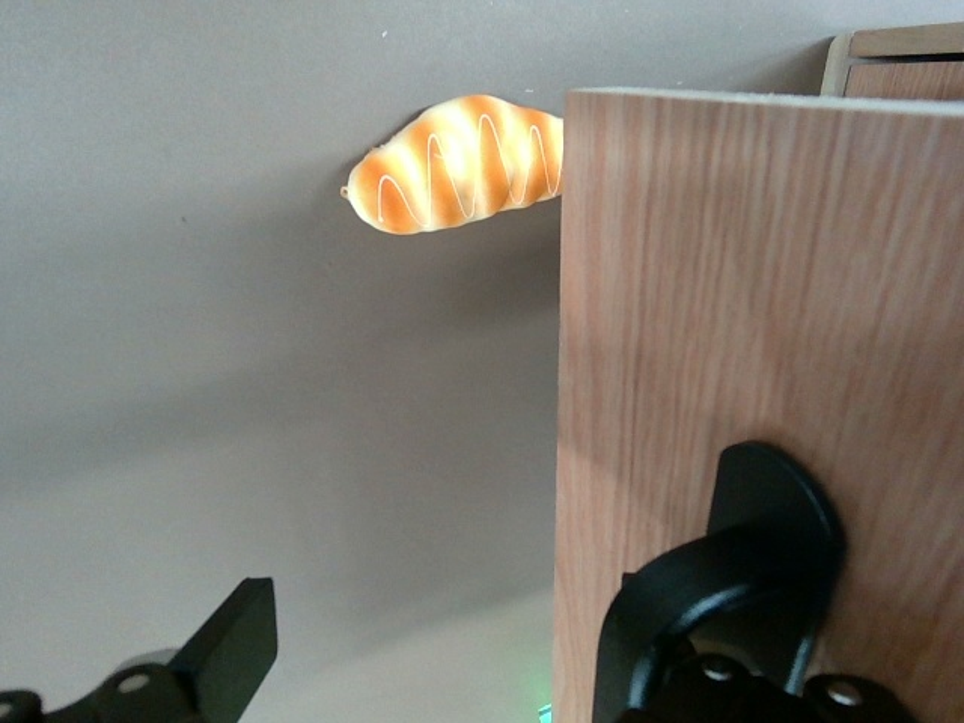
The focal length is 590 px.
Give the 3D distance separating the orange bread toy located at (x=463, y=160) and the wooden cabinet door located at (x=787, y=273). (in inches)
8.2 in
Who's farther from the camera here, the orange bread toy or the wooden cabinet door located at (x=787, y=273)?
the orange bread toy
